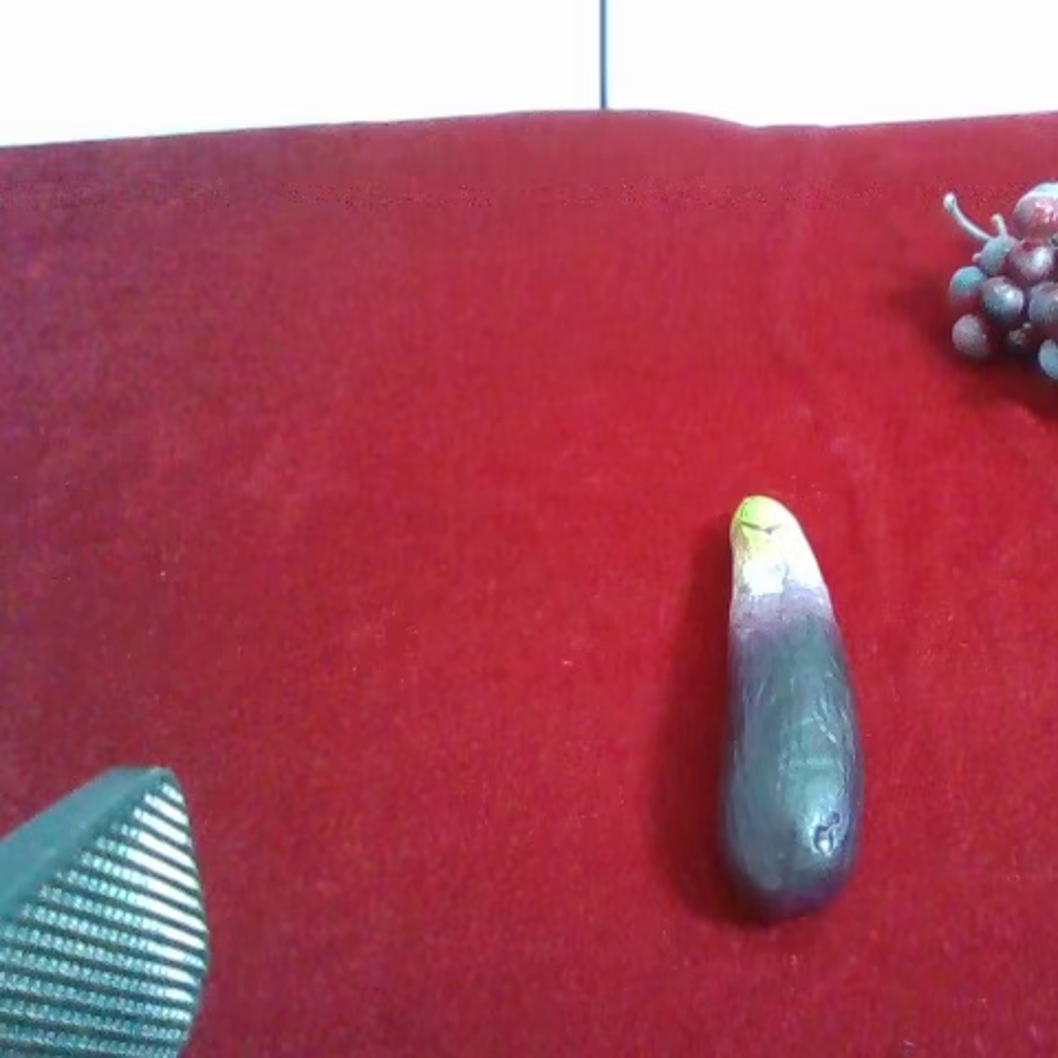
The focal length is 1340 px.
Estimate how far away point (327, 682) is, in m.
0.440
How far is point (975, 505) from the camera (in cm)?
50.9
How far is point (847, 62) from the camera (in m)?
0.679
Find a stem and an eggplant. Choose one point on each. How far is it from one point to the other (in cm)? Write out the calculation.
Stem: at (973, 230), depth ≈ 56.3 cm
Eggplant: at (790, 792), depth ≈ 38.3 cm
Difference across the image ≈ 21.8 cm
Depth difference = 56.3 - 38.3 = 18.0 cm
Total distance = √(difference across the image² + depth difference²) = √(21.8² + 18.0²) = 28.3 cm
